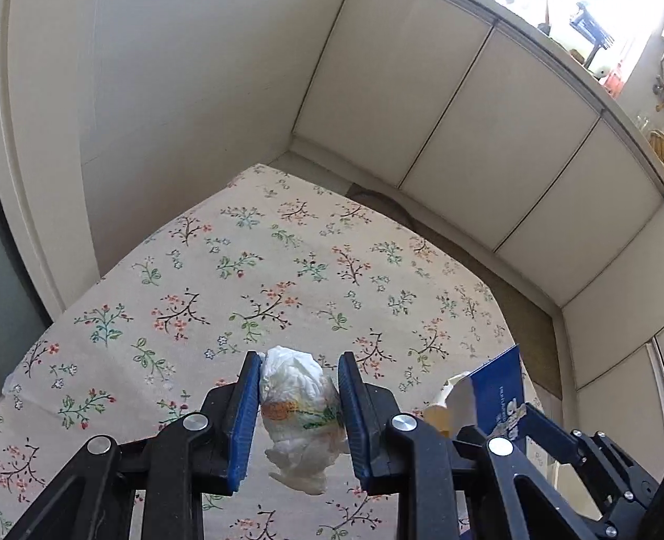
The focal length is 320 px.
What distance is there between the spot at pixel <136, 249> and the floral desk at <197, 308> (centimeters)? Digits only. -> 10.3
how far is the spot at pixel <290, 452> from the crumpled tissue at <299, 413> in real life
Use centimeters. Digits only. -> 1.5
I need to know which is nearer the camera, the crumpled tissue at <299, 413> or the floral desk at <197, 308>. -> crumpled tissue
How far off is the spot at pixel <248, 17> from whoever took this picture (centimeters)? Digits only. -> 42.5
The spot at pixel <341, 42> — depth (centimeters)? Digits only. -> 77.5
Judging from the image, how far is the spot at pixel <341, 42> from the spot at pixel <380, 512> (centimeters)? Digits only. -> 103.6
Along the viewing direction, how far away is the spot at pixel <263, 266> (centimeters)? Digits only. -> 35.5
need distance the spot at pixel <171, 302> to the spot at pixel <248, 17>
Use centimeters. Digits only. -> 49.8
